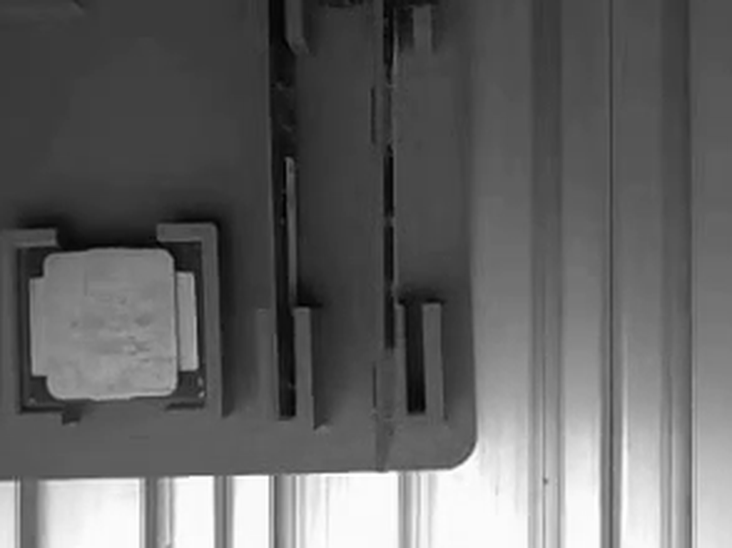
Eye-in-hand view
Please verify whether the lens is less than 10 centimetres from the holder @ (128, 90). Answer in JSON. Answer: {"value": false}
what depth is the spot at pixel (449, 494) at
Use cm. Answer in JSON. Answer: {"value_cm": 29.7}
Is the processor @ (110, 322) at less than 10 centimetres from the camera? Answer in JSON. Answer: {"value": false}
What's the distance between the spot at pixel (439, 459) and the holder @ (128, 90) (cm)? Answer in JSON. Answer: {"value_cm": 14.5}
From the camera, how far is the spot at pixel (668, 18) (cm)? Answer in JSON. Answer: {"value_cm": 29.6}
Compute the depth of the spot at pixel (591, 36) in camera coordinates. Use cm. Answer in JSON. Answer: {"value_cm": 29.8}
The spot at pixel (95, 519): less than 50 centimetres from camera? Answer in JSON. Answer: {"value": true}
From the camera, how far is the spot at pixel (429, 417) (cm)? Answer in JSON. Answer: {"value_cm": 27.5}
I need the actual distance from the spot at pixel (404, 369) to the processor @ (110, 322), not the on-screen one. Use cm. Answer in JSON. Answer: {"value_cm": 8.5}
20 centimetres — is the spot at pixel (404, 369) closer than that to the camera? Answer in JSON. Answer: {"value": false}
